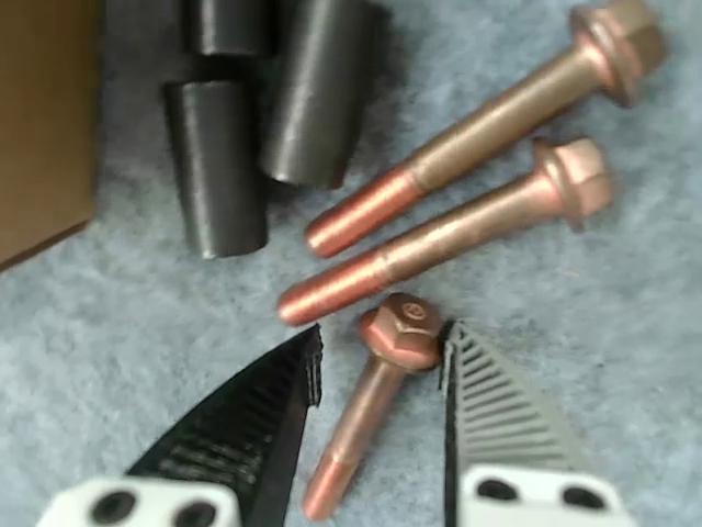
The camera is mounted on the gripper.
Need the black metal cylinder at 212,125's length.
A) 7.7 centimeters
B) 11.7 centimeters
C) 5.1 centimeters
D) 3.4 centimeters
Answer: D
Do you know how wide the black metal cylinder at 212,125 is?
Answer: 1.6 centimeters.
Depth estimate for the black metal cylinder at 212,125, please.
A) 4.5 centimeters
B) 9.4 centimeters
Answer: B
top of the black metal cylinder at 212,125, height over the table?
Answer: 1.6 centimeters.
